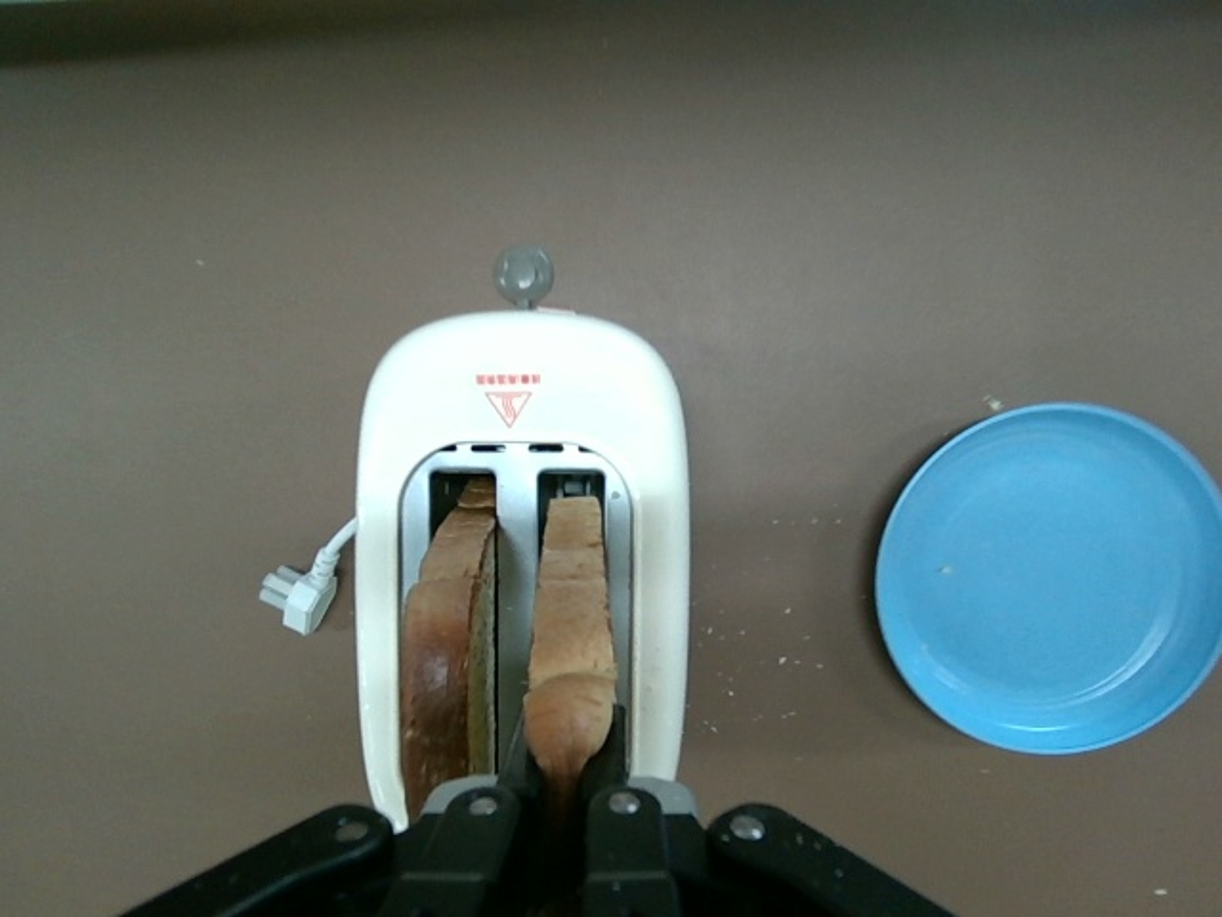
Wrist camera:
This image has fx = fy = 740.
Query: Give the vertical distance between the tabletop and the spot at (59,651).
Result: About 0.0 inches.
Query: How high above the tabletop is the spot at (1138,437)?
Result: About 0.9 inches.
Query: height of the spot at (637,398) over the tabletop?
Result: About 6.2 inches.
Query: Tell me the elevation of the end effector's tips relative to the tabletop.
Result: About 10.8 inches.
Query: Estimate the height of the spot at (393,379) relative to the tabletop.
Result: About 6.3 inches.
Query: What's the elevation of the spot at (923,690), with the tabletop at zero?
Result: About 0.8 inches.
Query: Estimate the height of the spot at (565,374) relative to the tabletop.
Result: About 6.3 inches.
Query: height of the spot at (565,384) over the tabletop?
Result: About 6.3 inches.
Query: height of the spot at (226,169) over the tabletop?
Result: About 0.0 inches.
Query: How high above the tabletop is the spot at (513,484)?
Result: About 6.1 inches.
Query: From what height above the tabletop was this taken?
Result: About 17.1 inches.
